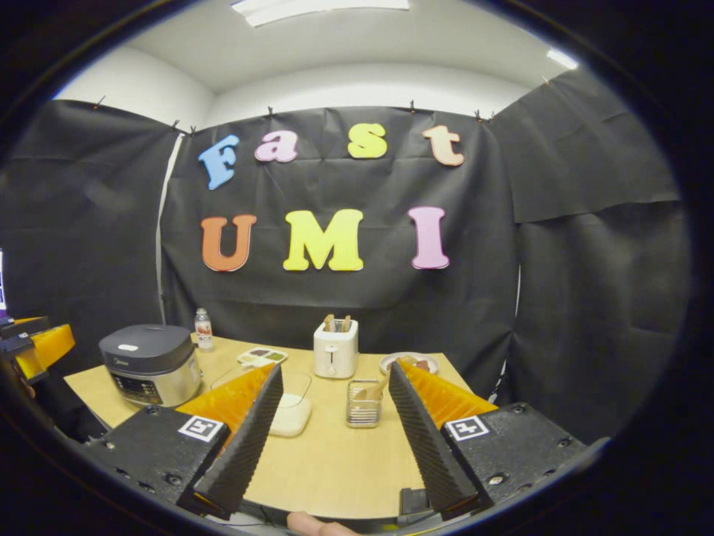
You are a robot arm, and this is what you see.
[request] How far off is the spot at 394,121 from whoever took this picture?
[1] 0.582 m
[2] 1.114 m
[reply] [2] 1.114 m
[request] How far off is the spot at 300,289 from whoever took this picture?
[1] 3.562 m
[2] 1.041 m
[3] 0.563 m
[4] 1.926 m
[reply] [2] 1.041 m
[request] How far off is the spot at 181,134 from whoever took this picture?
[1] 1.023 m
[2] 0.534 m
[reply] [1] 1.023 m
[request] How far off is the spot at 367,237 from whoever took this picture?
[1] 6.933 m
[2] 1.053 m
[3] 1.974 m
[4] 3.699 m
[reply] [2] 1.053 m
